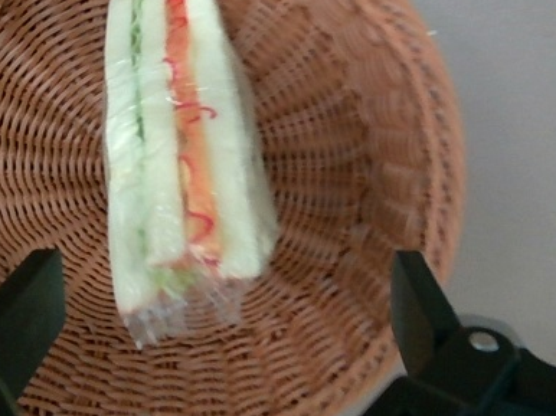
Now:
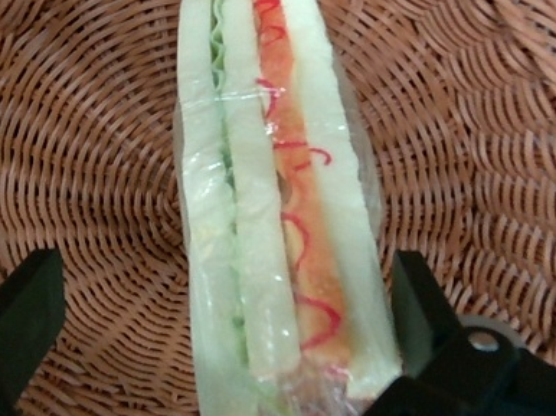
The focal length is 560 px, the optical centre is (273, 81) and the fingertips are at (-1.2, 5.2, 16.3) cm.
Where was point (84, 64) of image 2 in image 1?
[37, 56]
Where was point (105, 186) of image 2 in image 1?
[62, 157]
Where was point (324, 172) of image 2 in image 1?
[210, 123]
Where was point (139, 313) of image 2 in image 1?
[97, 262]
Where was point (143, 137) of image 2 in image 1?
[89, 114]
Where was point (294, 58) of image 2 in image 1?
[191, 40]
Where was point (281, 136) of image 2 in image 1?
[179, 99]
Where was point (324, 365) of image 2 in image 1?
[200, 255]
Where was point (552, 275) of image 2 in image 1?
[417, 205]
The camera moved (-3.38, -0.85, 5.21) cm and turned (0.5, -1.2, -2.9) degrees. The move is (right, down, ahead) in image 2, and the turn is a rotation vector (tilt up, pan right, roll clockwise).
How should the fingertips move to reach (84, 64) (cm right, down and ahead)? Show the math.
In image 1: (37, 56)
Lens distortion: small
Corrected for the turn = (37, 56) rotated by (-0.5, 1.2, 2.9) degrees = (52, 50)
Shift in x = 52 - 84 = -32 px
Pixels from centre = 52 - 273 = -221 px
Depth = (focal length * move right - pixels from centre * move ahead) / shift = (560 * (-3.38) - (-221) * 5.21) / (-32) = (-1892.8 - (-1151.41)) / (-32) = -741.39 / (-32) = 23.2 cm
Right of the camera = (x - centre x) * depth / focal length = (84 - 273) * 23.2 / 560 = -7.8 cm
Down from the camera = (y - centre y) * depth / focal length = (64 - 81) * 23.2 / 560 = -0.7 cm
From the fingertips = (right, down, depth) - fingertips = (-7.8, -0.7, 23.2) - (-1.2, 5.2, 16.3) = (-6.6, -5.9, 6.9) cm
Is that point where the fingertips would close? no
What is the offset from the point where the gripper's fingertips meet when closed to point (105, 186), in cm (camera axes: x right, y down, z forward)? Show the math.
In image 1: (62, 157)
Lens distortion: small
Corrected for the turn = (62, 157) rotated by (-0.5, 1.2, 2.9) degrees = (71, 151)
Shift in y = 151 - 186 = -35 px
Pixels from centre = 151 - 81 = 70 px
Depth = (focal length * move down - pixels from centre * move ahead) / shift = (560 * (-0.85) - 70 * 5.21) / (-35) = (-476 - 364.7) / (-35) = -840.7 / (-35) = 24.0 cm
Right of the camera = (x - centre x) * depth / focal length = (105 - 273) * 24.0 / 560 = -7.2 cm
Down from the camera = (y - centre y) * depth / focal length = (186 - 81) * 24.0 / 560 = 4.5 cm
From the fingertips = (right, down, depth) - fingertips = (-7.2, 4.5, 24.0) - (-1.2, 5.2, 16.3) = (-6.0, -0.7, 7.7) cm
Is that point where the fingertips would close? no
